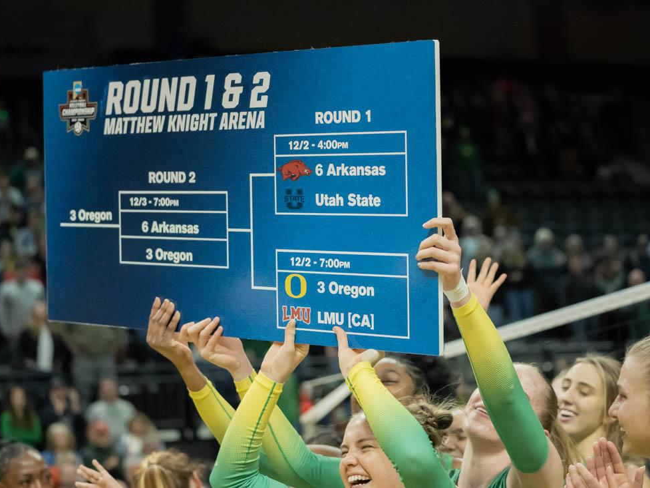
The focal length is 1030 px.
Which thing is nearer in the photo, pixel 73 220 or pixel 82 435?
pixel 73 220

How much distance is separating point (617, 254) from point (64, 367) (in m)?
5.97

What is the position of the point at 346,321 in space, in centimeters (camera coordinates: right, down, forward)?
(5, 19, 254)

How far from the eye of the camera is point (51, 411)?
7640mm

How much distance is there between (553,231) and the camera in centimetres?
1320

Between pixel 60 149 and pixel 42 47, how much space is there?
11369mm

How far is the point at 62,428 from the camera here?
6.69m

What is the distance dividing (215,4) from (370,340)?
472 inches

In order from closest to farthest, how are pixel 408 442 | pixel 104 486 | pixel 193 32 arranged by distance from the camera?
pixel 408 442
pixel 104 486
pixel 193 32

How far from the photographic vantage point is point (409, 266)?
243 centimetres

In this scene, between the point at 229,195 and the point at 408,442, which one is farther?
the point at 229,195

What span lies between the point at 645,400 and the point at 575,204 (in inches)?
479

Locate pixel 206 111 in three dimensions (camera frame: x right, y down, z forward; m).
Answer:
(-0.33, -0.37, 2.90)

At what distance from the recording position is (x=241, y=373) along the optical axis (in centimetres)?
292

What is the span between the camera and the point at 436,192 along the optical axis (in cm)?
237

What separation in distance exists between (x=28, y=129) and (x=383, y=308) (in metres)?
11.7

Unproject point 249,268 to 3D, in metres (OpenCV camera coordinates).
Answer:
(-0.20, 0.07, 2.77)

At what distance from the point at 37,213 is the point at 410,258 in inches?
349

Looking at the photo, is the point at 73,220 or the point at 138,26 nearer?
the point at 73,220

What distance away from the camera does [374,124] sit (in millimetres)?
2486

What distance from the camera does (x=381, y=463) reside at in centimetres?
252

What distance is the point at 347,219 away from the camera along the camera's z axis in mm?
2551

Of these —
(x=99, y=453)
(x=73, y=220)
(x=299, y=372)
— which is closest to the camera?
(x=73, y=220)
